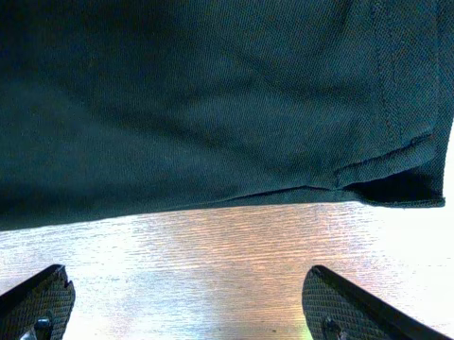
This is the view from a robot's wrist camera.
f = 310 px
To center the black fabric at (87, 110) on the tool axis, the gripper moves 0.056 metres to the left and 0.030 metres up.
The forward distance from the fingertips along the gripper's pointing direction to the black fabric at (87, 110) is 0.098 metres.
